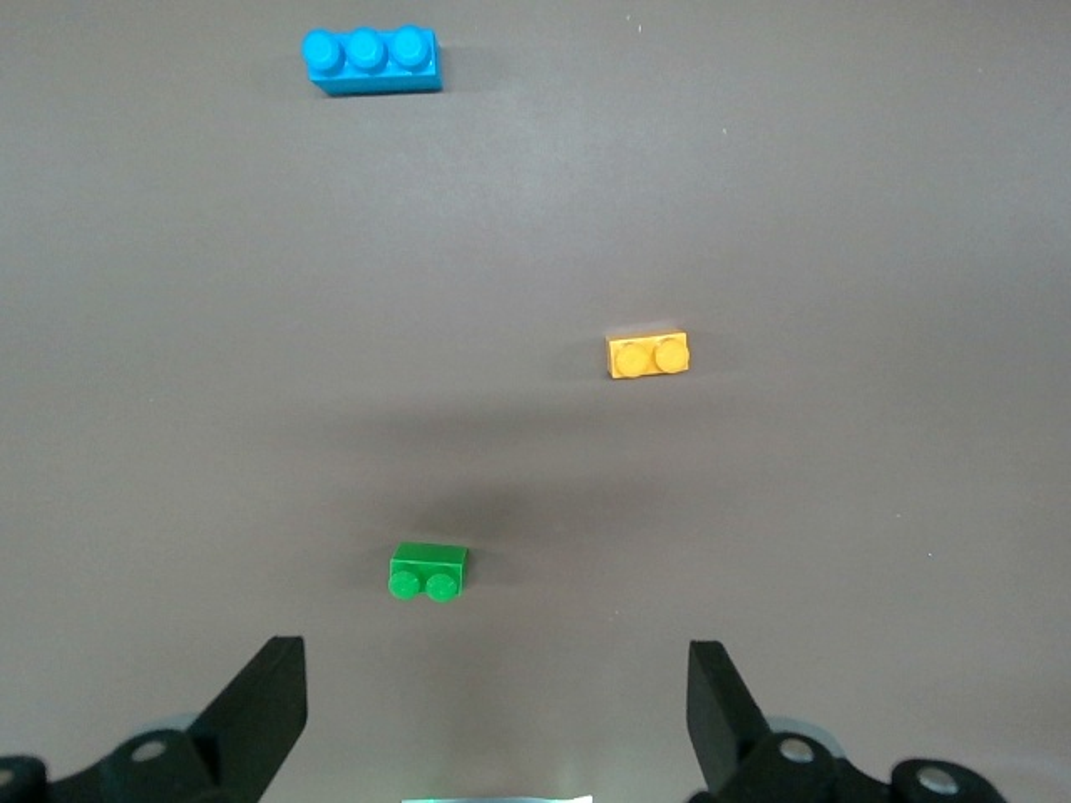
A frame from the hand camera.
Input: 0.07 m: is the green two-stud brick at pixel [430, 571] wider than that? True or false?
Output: false
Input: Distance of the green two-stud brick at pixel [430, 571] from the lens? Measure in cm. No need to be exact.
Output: 57
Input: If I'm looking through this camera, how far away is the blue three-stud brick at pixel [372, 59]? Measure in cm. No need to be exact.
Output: 47
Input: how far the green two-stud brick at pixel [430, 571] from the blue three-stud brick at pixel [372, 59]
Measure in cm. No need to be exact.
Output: 41
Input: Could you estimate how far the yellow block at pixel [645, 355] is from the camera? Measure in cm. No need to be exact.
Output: 52
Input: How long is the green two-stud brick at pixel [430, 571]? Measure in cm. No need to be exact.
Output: 7
